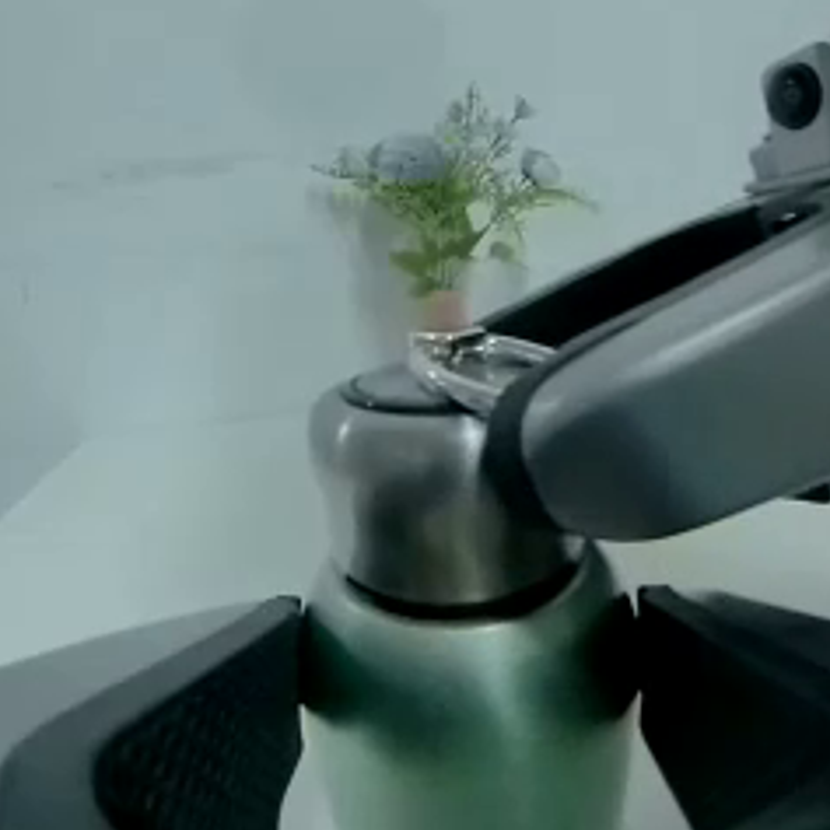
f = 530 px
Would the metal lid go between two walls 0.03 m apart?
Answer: no
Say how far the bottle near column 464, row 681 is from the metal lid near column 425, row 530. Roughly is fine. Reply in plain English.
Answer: The bottle near column 464, row 681 and the metal lid near column 425, row 530 are 0.03 m apart.
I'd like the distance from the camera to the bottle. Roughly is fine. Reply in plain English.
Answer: The bottle is at a depth of 0.09 m.
